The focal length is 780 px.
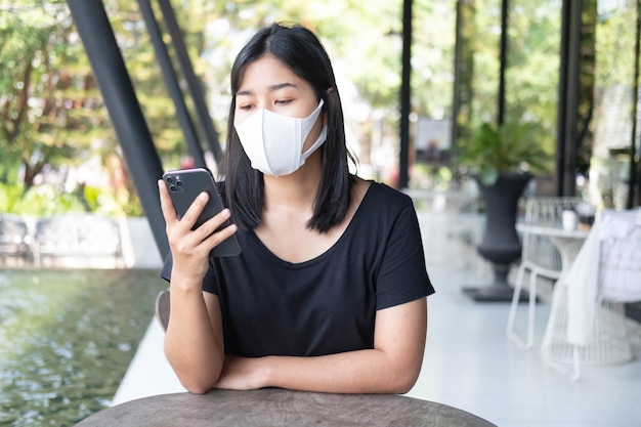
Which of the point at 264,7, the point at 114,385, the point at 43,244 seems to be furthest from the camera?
the point at 264,7

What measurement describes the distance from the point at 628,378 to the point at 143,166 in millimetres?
2866

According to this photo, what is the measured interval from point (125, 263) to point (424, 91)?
11.5 feet

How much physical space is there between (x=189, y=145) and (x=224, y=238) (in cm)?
353

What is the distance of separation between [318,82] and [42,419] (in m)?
2.32

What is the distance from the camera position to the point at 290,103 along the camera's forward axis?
1.38 m

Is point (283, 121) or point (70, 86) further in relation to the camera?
point (70, 86)

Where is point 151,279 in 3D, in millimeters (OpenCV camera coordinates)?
(-1426, 552, 6574)

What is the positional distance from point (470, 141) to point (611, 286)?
208cm

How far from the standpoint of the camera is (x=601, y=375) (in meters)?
3.93

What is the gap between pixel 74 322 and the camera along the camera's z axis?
5.13 m

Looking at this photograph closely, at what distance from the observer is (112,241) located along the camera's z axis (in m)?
7.33

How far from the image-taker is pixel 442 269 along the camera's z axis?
24.8 feet

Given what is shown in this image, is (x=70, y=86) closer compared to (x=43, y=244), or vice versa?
(x=70, y=86)

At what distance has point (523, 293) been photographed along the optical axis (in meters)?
5.88

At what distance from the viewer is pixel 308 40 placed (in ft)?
4.66

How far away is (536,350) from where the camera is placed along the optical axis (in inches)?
175

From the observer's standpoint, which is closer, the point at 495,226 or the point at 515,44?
the point at 495,226

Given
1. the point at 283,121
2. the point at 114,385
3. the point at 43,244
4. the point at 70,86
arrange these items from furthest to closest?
the point at 43,244
the point at 70,86
the point at 114,385
the point at 283,121

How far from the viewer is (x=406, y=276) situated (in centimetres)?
139

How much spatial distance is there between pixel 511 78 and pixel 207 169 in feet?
24.5

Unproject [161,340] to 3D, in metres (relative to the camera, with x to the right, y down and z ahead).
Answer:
(-0.92, 0.74, 4.53)

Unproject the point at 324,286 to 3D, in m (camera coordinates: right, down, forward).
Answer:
(0.01, 0.13, 1.38)
